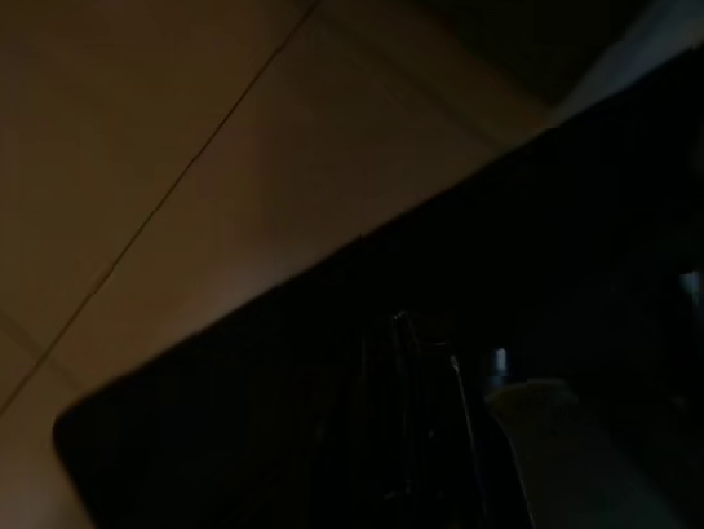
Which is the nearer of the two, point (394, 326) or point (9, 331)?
point (394, 326)

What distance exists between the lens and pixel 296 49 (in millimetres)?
711

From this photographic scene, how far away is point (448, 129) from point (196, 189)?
340mm

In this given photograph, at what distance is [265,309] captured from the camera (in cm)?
68.0

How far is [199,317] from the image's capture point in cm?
69.1

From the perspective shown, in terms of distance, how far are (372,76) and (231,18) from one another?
0.22m

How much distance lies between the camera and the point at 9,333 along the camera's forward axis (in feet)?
2.39

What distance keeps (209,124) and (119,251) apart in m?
0.21

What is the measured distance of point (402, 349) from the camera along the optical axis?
3.43 inches

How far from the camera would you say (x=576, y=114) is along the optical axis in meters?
0.64

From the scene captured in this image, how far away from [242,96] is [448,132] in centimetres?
28.2

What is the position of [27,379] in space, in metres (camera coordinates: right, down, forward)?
(-0.433, 0.154, 0.716)

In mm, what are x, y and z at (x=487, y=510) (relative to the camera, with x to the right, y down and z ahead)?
(18, 32, 67)

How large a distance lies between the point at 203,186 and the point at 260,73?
0.562ft

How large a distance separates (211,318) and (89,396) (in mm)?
194

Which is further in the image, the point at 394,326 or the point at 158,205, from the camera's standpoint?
the point at 158,205

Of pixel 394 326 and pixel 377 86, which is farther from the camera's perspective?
pixel 377 86

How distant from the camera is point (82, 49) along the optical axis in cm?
77.8

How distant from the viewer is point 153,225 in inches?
28.21

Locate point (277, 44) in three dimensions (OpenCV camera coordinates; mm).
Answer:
(-100, -296, 718)

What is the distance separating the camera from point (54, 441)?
705mm
